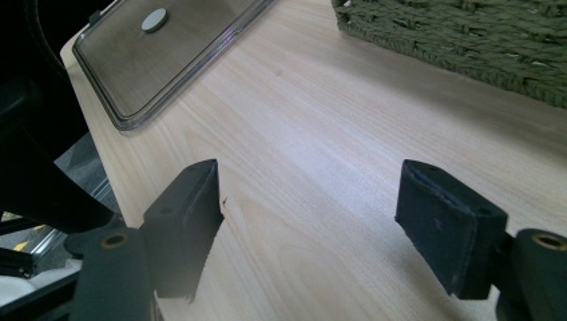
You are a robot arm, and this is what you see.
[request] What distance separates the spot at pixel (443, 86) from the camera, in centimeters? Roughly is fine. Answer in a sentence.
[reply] The camera is separated from the spot at pixel (443, 86) by 15cm.
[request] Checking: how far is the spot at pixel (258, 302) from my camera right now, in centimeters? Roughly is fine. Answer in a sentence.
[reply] The distance between the lens and the spot at pixel (258, 302) is 14cm.
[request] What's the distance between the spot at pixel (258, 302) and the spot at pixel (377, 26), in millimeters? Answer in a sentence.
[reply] The distance from the spot at pixel (258, 302) to the spot at pixel (377, 26) is 166mm.
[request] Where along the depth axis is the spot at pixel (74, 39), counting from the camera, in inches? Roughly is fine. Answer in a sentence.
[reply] Along the camera's viewing axis, the spot at pixel (74, 39) is 17in out.
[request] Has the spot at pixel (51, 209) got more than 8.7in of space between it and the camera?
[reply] yes
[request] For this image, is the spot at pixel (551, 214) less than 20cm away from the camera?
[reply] yes
